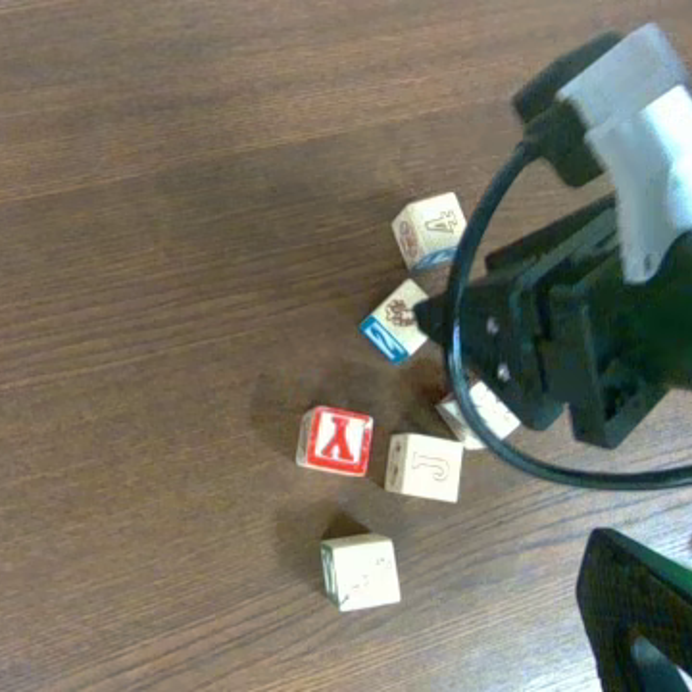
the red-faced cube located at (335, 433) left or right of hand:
right
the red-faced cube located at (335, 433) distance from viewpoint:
31 cm
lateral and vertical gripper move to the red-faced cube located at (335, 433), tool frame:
right 3 cm, down 10 cm
